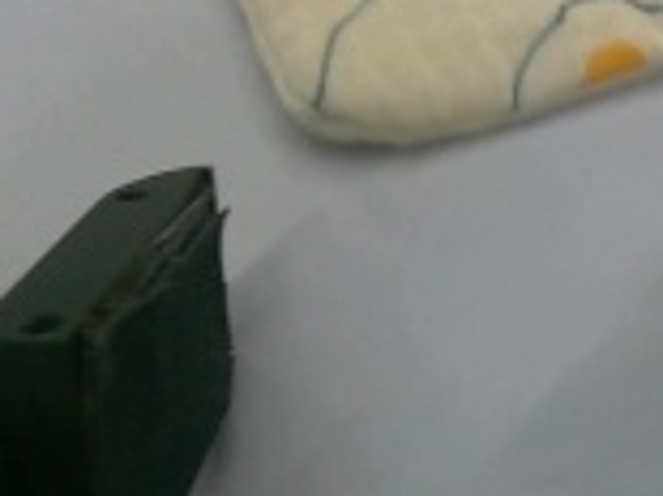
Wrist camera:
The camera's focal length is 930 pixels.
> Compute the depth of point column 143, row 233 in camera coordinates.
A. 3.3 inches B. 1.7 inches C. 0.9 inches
A.
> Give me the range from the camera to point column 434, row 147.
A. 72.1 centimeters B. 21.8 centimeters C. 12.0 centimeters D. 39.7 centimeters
C.
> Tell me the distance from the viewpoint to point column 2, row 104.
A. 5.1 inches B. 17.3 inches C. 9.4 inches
A.
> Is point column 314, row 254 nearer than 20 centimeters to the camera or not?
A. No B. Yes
B.
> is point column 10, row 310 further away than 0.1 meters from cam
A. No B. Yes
A.
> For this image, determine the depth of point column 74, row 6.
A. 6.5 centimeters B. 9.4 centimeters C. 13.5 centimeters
C.
